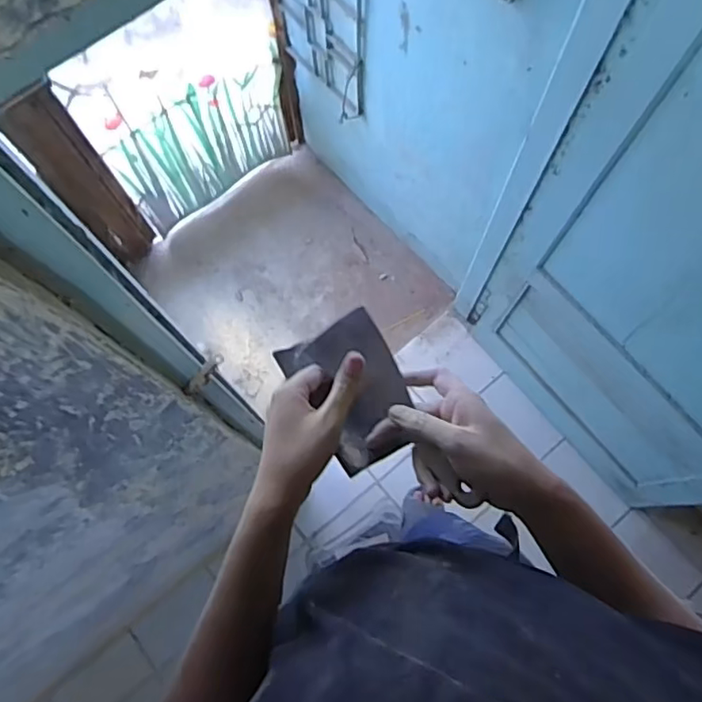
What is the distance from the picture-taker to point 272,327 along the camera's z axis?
7.980 ft

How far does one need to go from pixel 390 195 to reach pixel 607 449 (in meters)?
1.21

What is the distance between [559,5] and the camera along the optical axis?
3.591ft

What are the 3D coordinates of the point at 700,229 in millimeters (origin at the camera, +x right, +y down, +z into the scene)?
(587, -204, 990)

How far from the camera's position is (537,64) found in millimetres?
1238

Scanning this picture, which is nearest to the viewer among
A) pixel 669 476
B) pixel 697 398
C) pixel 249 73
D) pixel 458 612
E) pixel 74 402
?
pixel 458 612

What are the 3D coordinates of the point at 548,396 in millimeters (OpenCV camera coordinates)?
(637, 147, 1900)

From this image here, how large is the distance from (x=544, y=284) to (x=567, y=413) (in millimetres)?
570

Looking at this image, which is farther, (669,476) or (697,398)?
(669,476)

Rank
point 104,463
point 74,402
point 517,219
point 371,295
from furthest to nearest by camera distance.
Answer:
1. point 371,295
2. point 517,219
3. point 104,463
4. point 74,402

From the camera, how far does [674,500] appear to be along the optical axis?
1.71m

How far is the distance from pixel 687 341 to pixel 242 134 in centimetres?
177.8

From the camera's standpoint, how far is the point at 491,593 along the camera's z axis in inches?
15.55

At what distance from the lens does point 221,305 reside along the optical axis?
2.43 m

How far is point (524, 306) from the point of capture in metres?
1.66

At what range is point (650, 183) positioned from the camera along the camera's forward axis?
1.01 m

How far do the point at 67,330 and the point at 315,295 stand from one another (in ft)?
6.64

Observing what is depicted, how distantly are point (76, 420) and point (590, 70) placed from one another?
0.93 metres

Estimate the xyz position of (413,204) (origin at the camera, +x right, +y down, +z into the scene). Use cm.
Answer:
(23.4, -54.3, 219.1)

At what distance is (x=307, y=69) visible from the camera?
6.909 feet

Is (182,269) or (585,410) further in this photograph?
(182,269)

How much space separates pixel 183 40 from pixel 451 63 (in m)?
0.85
